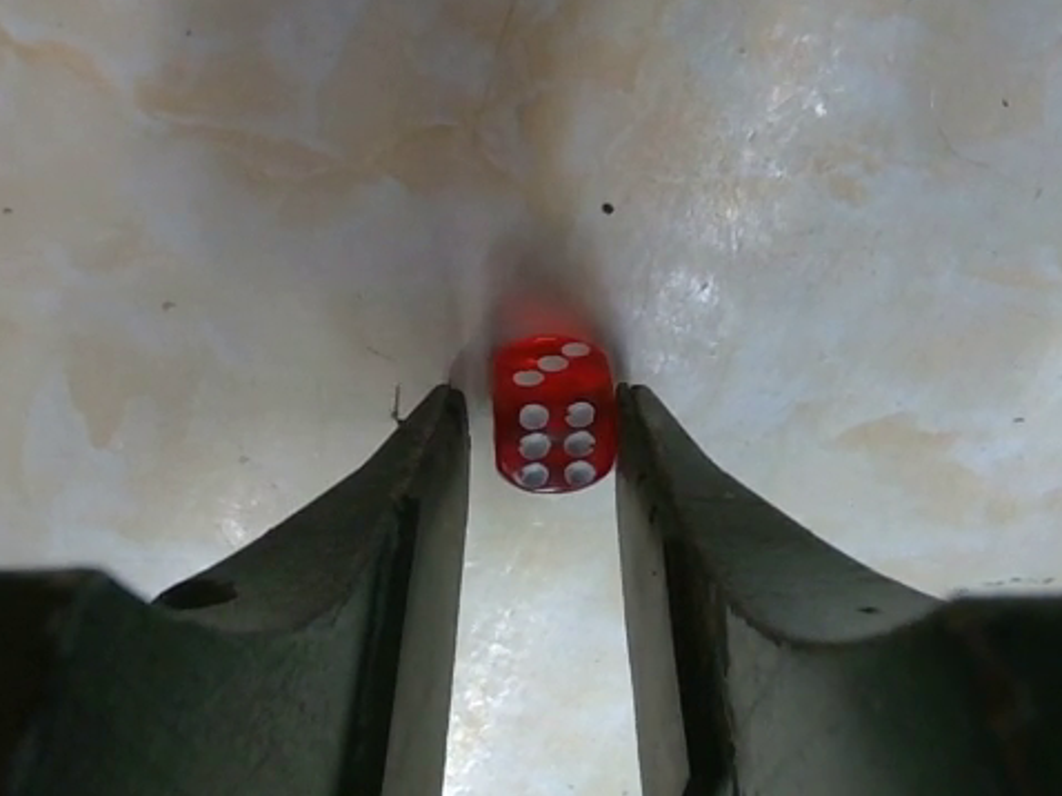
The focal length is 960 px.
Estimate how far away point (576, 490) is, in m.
0.149
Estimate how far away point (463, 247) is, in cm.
14.1
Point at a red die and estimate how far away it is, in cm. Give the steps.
Location: (554, 385)
Edges: (550, 335), (558, 493)
Span in the image = √((558 − 550)² + (493 − 335)²) = 158 px
True span ≈ 2.4 cm
Depth = focal length × true span / span in the image = 960 × 2.4 / 158 = 14.6 cm
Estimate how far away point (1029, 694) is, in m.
0.032
